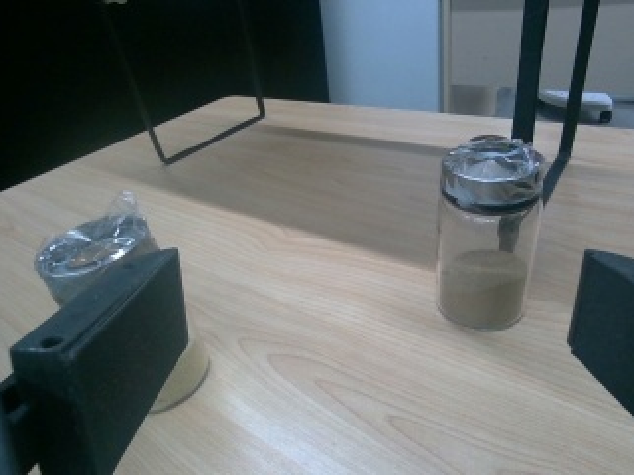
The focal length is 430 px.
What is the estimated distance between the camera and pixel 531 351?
281 mm

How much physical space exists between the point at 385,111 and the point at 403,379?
56.5 cm

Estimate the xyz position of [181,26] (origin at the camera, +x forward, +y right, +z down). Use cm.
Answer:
(129.5, -40.0, -62.5)

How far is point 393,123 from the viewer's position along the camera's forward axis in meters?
0.690

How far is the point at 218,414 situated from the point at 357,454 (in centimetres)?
9.7

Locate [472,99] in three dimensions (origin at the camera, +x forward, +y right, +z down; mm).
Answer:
(2009, 740, -654)

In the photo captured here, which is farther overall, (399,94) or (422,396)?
(399,94)

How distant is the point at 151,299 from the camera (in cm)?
8.0

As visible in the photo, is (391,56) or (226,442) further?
(391,56)

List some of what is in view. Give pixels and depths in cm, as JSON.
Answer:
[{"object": "leg-side jar", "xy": [492, 236], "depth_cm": 25.4}]

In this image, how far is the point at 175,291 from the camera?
0.294ft

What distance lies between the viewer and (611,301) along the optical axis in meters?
0.078

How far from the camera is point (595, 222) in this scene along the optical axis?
0.386 metres

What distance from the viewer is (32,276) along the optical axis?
477mm

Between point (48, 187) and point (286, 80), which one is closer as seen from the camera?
point (48, 187)

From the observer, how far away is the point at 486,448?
0.233 meters

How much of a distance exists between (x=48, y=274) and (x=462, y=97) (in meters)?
1.985

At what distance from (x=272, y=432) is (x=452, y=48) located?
5.707 ft
